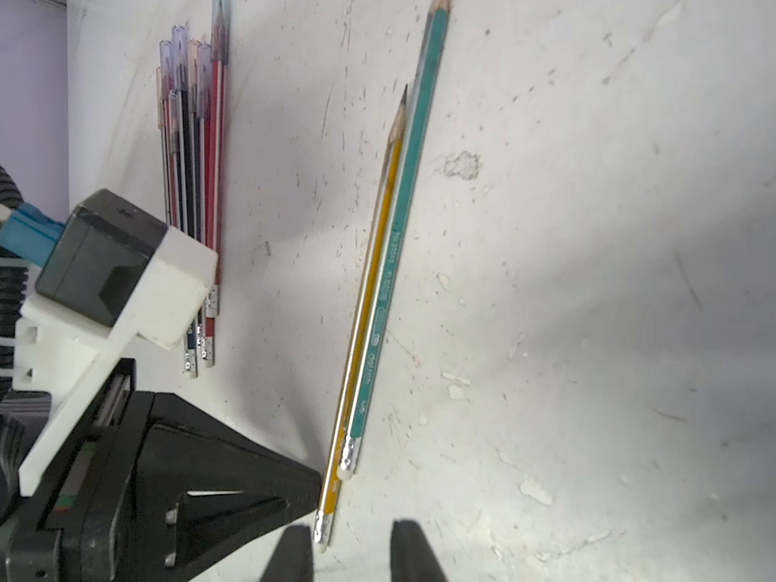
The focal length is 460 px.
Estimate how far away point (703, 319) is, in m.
0.11
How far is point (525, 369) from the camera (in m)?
0.14
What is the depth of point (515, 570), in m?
0.14
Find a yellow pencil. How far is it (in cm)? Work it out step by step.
Location: (368, 284)
Opposite edges: (318, 550), (404, 89)
Apparent size = sqrt((404 - 318)**2 + (550 - 89)**2) = 469 px
Physical size ~ 19.0 cm
Distance from the camera = focal length * physical size / apparent size = 460 * 19.0 / 469 = 18.6 cm
